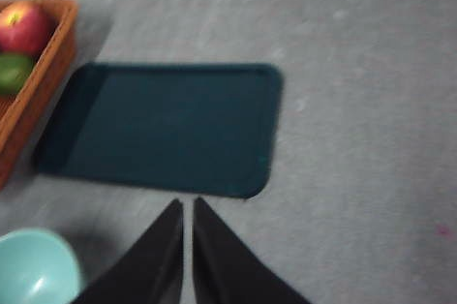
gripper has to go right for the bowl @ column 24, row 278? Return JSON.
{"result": false}
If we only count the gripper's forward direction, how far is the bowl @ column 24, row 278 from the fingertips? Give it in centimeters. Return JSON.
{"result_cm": 21.2}
